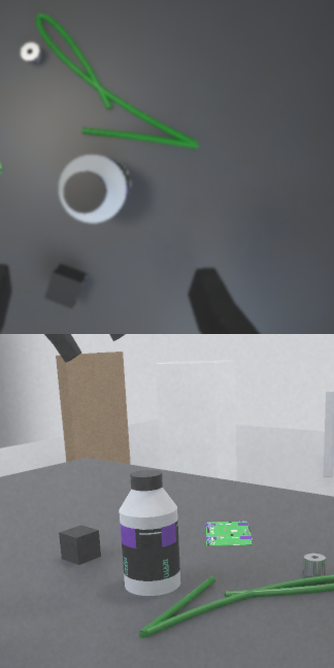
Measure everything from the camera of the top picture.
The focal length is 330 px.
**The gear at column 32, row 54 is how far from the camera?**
12.2 in.

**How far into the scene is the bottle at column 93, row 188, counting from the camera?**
8.8 in.

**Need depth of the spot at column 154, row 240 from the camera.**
13.3 in.

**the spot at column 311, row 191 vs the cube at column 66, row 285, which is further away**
The spot at column 311, row 191.

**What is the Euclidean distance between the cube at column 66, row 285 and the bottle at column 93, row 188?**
5.4 in.

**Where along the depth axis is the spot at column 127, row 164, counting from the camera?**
13.2 in.

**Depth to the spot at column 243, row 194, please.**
13.5 in.

